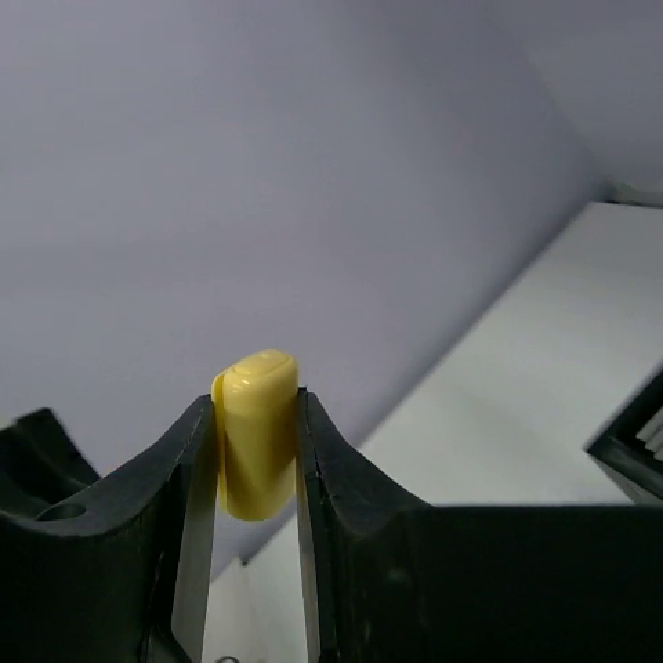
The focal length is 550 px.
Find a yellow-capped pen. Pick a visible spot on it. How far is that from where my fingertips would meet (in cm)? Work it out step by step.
Where the fingertips would meet: pixel (258, 406), depth ≈ 14.9 cm
Yellow-capped pen: pixel (254, 392), depth ≈ 13.4 cm
Ahead = object depth - fingertip depth = 13.4 - 14.9 = -1.5 cm
Right of the fingertips ≈ 0.0 cm
Down from the fingertips ≈ -0.5 cm
Straight-line distance = sqrt(ahead^2 + right^2 + down^2) = sqrt((-1.5)^2 + 0.0^2 + (-0.5)^2) = 1.6 cm
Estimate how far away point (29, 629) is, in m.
0.043
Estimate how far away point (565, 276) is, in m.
0.691
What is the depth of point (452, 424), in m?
0.666
